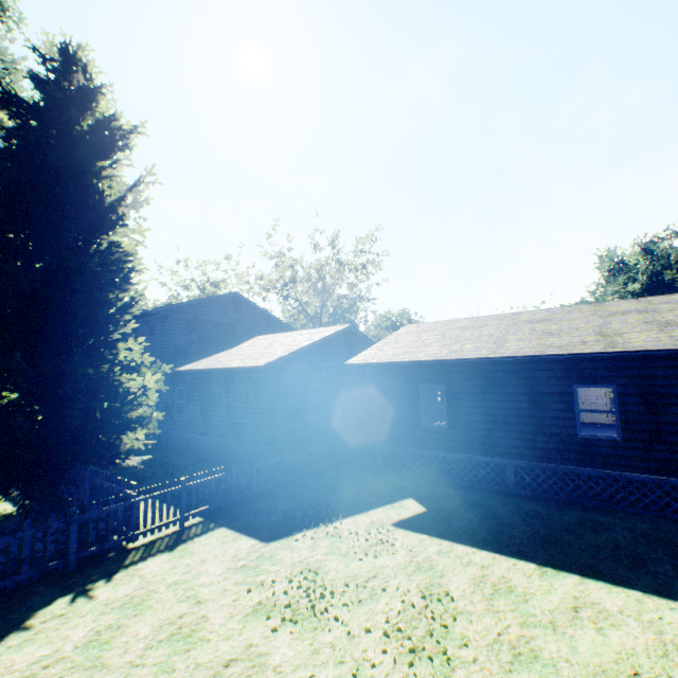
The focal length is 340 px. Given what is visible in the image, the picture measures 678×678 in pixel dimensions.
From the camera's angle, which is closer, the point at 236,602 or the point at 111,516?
the point at 236,602

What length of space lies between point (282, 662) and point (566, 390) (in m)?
10.2

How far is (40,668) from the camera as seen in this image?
191 inches

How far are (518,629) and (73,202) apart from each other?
15065 millimetres

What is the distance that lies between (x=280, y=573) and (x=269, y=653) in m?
2.03

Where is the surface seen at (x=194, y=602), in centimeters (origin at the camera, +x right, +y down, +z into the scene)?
(-265, 482, 620)

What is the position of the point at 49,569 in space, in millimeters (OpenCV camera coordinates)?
(-6023, 4790, 7047)

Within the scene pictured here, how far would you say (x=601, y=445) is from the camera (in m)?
9.96

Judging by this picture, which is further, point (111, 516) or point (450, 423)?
point (450, 423)

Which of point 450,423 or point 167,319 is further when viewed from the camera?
point 167,319

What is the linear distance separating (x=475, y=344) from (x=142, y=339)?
38.4 ft

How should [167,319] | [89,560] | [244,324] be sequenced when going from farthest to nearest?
[244,324], [167,319], [89,560]

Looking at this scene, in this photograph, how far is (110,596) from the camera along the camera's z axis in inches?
253

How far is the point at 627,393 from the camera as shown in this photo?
31.8 ft

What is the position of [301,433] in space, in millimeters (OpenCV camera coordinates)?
(-1721, 4340, 15516)

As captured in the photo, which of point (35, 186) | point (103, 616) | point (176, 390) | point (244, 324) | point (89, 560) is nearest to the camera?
point (103, 616)

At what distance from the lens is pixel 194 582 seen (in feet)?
22.4

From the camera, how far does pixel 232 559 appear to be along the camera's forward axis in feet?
24.9

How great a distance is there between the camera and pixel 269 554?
779 cm

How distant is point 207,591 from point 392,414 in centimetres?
900

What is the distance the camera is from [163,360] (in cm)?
2066

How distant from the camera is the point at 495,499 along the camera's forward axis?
35.2ft

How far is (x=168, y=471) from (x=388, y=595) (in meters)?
12.1
